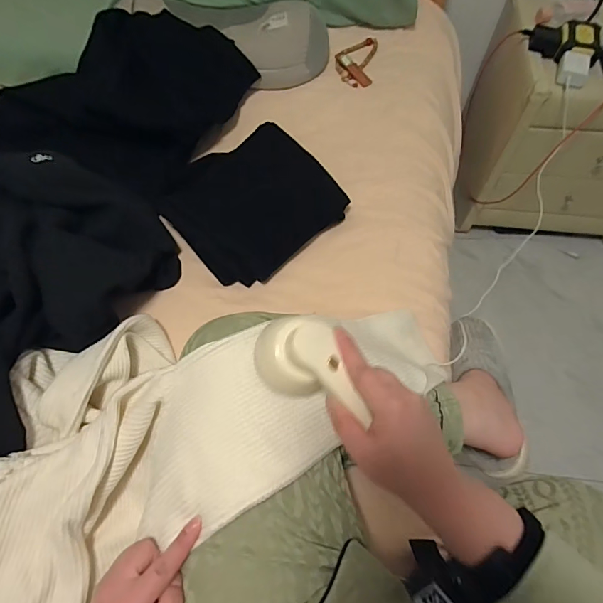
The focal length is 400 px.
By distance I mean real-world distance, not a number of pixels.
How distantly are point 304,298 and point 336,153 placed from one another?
30.3 cm

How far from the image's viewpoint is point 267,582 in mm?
349

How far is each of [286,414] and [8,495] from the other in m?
0.327

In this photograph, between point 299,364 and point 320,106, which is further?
point 320,106

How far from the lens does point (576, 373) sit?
1064 mm

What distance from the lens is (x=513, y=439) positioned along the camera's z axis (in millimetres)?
565

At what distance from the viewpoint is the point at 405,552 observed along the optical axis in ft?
1.557

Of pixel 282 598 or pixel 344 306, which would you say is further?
pixel 344 306

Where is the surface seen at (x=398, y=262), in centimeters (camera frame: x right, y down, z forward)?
(16.3, -6.5, 67.0)

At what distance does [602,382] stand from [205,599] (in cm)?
112.0

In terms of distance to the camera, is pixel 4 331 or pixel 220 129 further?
pixel 220 129

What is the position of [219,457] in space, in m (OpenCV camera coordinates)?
(-0.076, 0.144, 0.368)

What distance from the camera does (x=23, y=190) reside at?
645 mm

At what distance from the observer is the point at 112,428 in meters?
0.428

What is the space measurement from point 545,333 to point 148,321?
41.50 inches

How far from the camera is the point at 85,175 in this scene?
2.258 feet

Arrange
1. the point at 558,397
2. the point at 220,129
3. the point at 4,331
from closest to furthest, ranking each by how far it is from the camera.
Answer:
the point at 4,331
the point at 220,129
the point at 558,397

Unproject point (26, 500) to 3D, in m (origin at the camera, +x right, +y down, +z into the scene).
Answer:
(-0.305, 0.220, 0.441)

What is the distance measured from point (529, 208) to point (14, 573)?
3.821 feet

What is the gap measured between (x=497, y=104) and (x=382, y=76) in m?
0.299

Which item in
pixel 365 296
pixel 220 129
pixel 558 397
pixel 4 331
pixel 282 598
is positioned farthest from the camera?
pixel 558 397

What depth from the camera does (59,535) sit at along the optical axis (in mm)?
418

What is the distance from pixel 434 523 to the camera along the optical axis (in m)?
0.307
